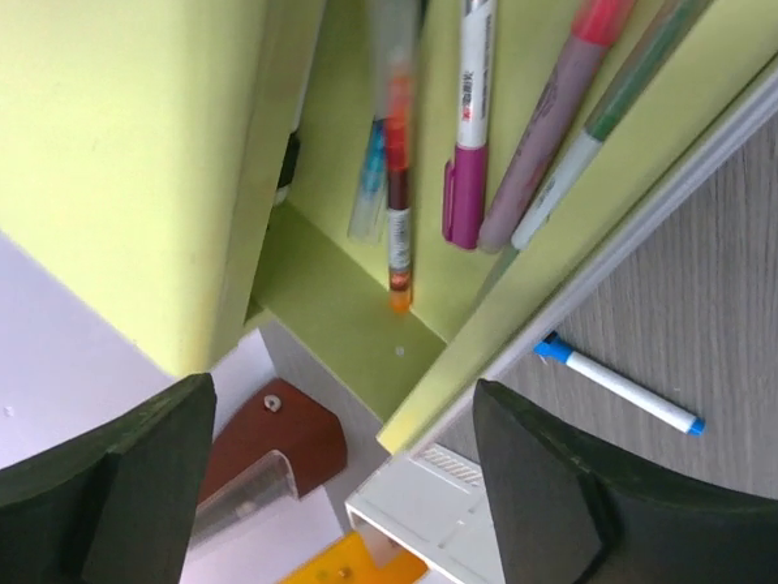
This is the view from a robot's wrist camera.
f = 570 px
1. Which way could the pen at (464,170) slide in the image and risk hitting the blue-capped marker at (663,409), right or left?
right
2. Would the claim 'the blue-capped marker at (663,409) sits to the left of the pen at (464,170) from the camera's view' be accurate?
no
